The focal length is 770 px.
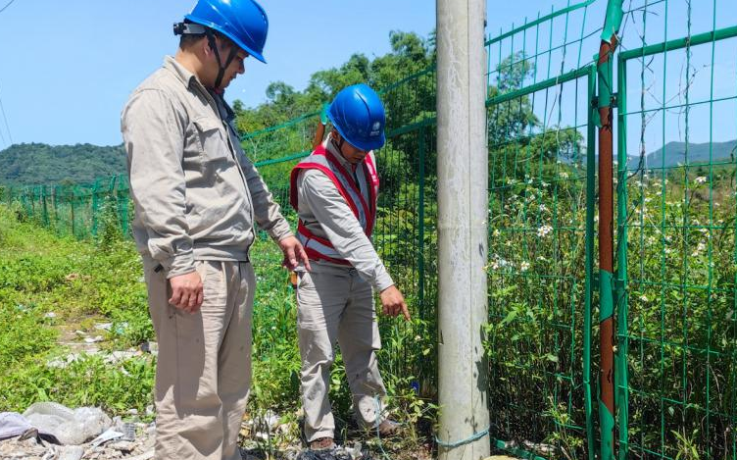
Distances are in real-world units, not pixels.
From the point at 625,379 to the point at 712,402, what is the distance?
0.37 metres

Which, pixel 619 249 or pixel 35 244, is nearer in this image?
pixel 619 249

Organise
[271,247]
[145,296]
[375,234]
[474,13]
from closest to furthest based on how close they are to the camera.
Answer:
1. [474,13]
2. [375,234]
3. [271,247]
4. [145,296]

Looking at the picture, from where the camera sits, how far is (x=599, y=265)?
325cm

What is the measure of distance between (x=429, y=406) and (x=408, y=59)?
25050mm

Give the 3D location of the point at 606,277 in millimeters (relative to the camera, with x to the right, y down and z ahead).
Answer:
(992, 196, 3213)

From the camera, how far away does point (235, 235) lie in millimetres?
3251

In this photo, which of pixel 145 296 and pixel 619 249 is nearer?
pixel 619 249

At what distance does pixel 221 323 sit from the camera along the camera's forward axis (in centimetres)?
324

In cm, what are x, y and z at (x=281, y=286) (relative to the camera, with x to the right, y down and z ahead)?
(-72, 48, 647)

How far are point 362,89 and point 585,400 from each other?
1791 mm

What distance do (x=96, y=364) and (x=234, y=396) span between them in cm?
257

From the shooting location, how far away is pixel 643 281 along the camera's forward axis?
3086 mm

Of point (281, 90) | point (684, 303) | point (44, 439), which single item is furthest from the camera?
point (281, 90)

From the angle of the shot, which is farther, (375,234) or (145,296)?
(145,296)

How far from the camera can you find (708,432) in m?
2.79

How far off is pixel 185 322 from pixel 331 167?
1.17 m

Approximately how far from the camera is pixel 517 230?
381 cm

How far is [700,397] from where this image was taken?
9.74 ft

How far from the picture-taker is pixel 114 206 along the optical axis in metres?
16.9

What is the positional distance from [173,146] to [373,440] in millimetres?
1968

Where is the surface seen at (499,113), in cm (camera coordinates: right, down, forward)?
(66, -59, 392)

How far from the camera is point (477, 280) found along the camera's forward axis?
12.1 ft
